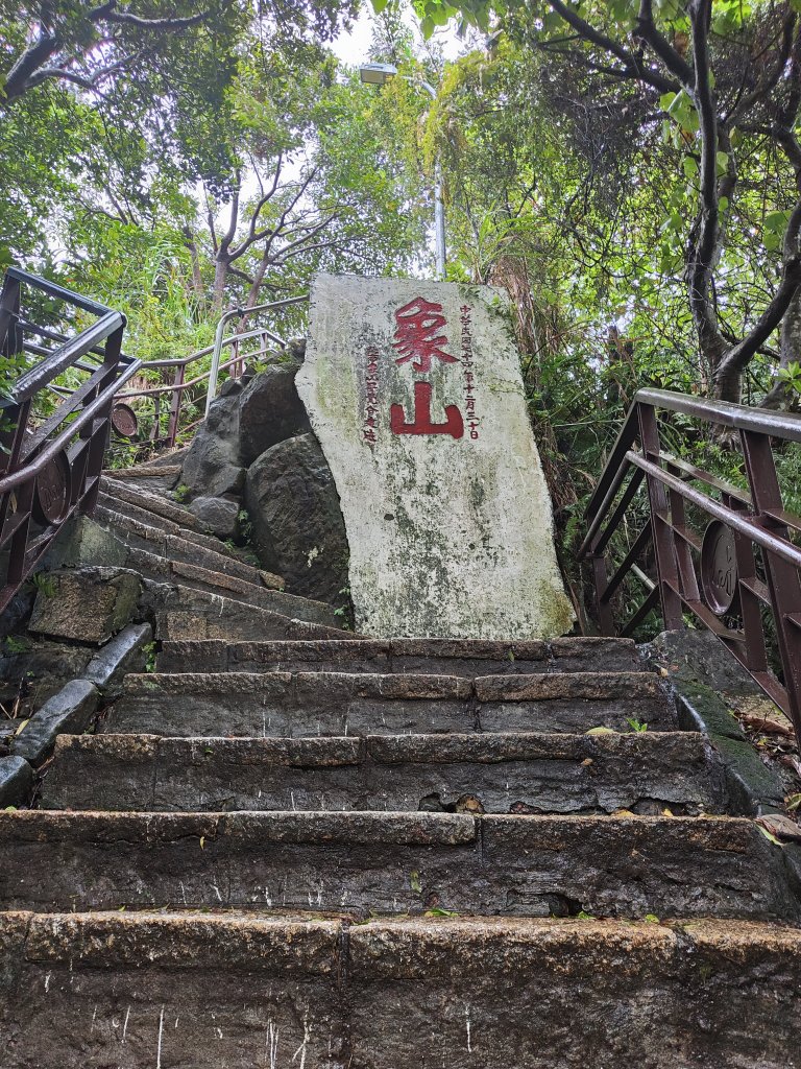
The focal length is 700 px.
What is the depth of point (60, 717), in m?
2.266
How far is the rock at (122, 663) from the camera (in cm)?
267.4
